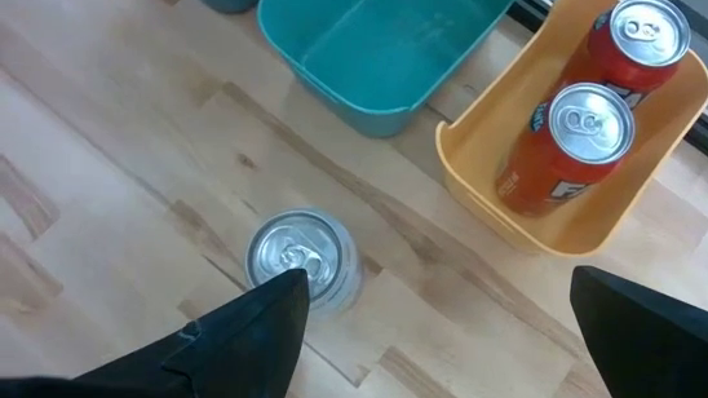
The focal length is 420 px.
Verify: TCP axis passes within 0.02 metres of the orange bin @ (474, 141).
No.
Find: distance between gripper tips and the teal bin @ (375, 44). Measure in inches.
14
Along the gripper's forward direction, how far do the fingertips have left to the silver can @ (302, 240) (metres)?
0.12
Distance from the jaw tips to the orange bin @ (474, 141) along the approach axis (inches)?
11
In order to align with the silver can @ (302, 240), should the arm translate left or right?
left
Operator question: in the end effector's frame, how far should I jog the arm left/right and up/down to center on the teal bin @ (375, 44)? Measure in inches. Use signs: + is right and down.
(-2, -3)
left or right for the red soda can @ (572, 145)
right
